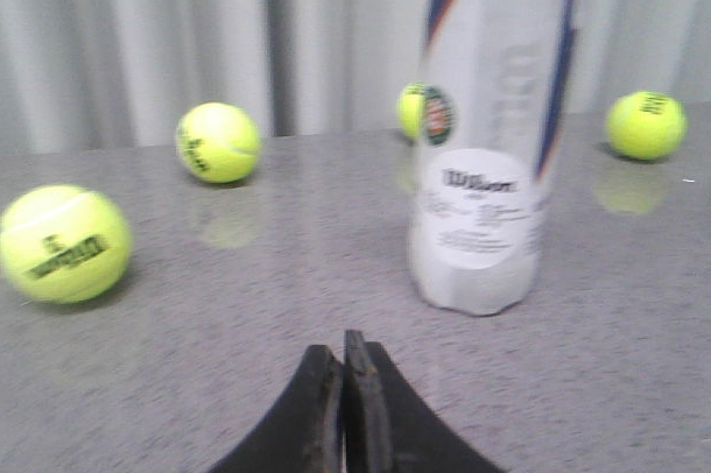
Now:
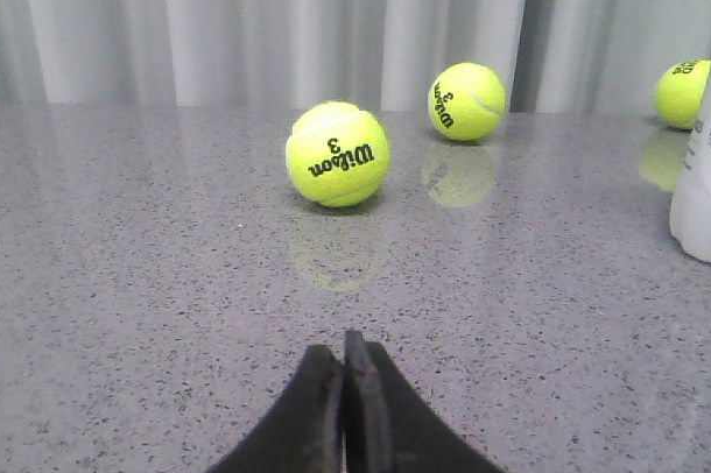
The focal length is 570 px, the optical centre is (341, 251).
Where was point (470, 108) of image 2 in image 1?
[222, 153]
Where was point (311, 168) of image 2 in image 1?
[32, 270]
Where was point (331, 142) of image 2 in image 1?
[46, 242]
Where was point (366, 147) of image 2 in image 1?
[92, 239]
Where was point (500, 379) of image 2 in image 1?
out of view
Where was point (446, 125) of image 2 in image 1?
[203, 170]
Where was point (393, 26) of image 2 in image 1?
[133, 58]
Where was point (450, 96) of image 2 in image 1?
[199, 141]
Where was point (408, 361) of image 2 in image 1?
out of view
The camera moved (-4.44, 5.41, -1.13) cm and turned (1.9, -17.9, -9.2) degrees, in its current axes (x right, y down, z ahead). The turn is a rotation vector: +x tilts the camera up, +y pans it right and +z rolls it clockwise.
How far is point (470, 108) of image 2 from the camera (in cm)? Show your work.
Match in image 1: (222, 153)
Lens distortion: small
Corrected for the turn = (222, 153) rotated by (-1.9, 17.9, 9.2) degrees = (417, 170)
Parallax in y = 170 - 108 = 62 px
Pixels from centre = 170 - 251 = -81 px
Depth = (focal length * move down - pixels from centre * move ahead) / parallax = (570 * 5.41 - (-81) * (-1.13)) / 62 = (3083.7 - 91.53) / 62 = 2992.17 / 62 = 48.3 cm
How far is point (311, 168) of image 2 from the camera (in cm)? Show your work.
Match in image 1: (32, 270)
Lens distortion: small
Corrected for the turn = (32, 270) rotated by (-1.9, 17.9, 9.2) degrees = (233, 255)
Parallax in y = 255 - 168 = 87 px
Pixels from centre = 255 - 251 = 4 px
Depth = (focal length * move down - pixels from centre * move ahead) / parallax = (570 * 5.41 - 4 * (-1.13)) / 87 = (3083.7 - (-4.52)) / 87 = 3088.22 / 87 = 35.5 cm
